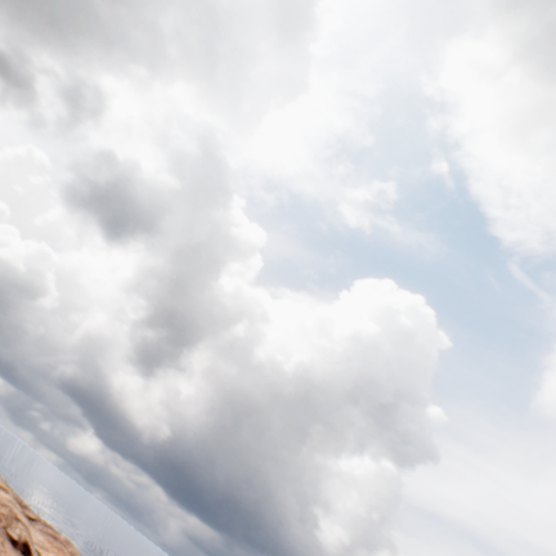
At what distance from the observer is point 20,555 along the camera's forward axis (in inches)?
1371

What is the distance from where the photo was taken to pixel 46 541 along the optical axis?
5473 centimetres

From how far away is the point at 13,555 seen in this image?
33.9m

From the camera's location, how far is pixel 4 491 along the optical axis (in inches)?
1582

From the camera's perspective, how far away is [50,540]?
5575 centimetres

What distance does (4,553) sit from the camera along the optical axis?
33021 mm
